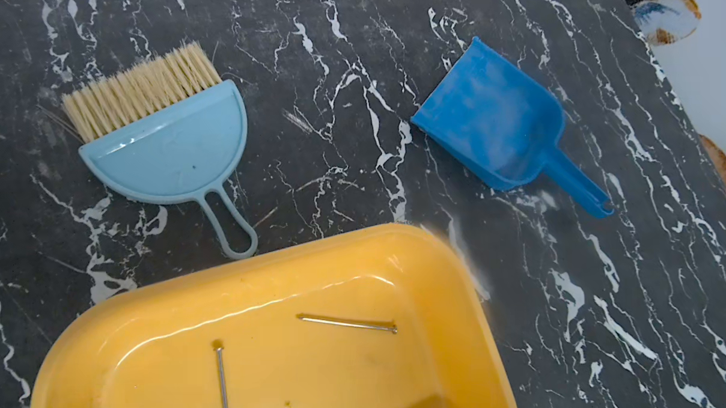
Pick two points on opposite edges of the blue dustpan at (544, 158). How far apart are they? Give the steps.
Real size ~ 18.2 cm
Edge pixels: (443, 79), (612, 211)
Size in the image = sqrt((612 - 443)**2 + (211 - 79)**2) = 214 px
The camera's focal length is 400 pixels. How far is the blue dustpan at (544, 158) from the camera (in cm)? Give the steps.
Depth = focal length * real size / size in the image = 400 * 18.2 / 214 = 34.0 cm
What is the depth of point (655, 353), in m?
0.347
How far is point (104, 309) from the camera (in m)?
0.195
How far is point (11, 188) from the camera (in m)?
0.257
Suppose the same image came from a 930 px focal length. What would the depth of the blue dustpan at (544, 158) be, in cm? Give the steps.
Depth = focal length * real size / size in the image = 930 * 18.2 / 214 = 79.1 cm
